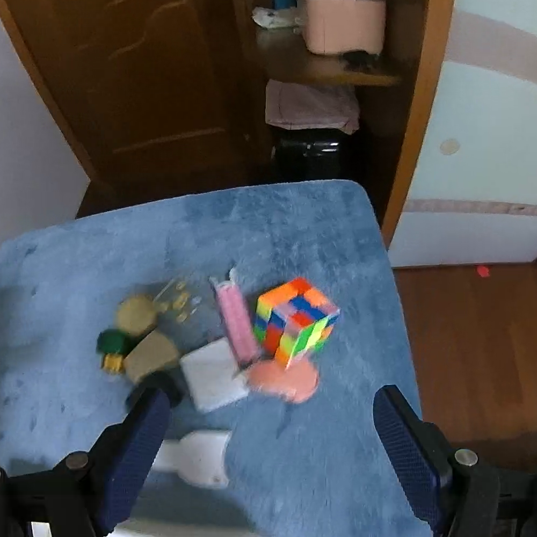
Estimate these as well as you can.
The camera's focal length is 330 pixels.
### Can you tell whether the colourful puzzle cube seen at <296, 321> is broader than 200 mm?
No.

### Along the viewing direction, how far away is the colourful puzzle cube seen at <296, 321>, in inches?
11.2 in.

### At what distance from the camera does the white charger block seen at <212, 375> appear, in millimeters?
312 mm.

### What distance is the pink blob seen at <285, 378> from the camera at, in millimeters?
309 mm.

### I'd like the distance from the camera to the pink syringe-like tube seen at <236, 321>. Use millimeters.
342 mm.

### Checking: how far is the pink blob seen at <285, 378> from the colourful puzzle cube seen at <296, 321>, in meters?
0.060 m.

